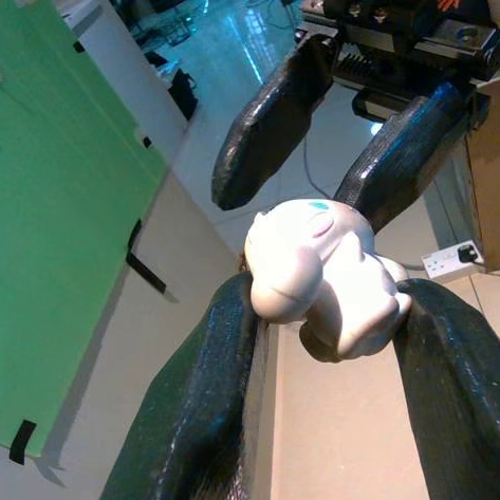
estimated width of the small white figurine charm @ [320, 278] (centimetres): 3.7
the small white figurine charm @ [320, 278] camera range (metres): 0.083
